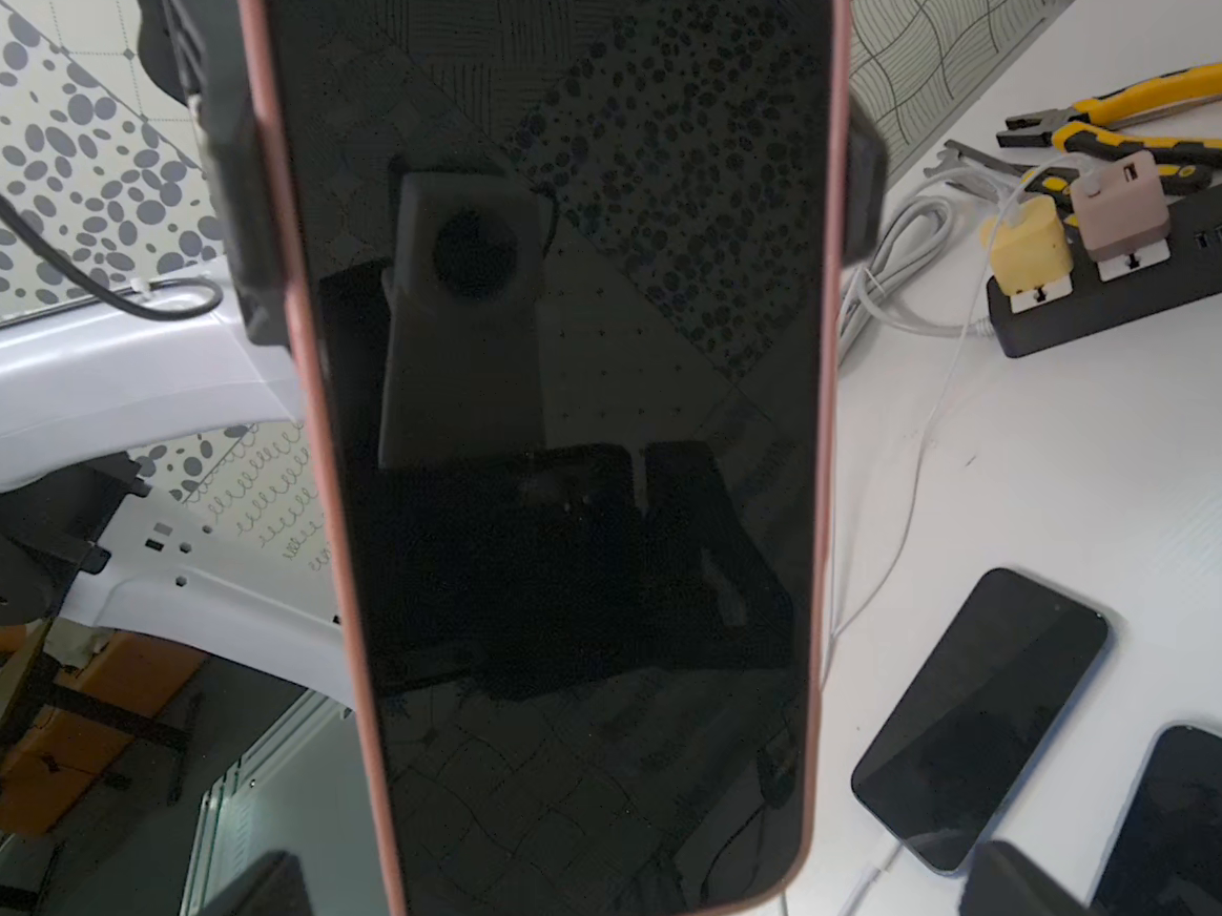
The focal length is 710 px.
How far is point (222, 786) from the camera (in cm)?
91.9
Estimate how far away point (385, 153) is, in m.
0.086
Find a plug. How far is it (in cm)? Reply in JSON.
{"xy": [1118, 199], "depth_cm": 39.7}
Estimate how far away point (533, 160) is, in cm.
9.0
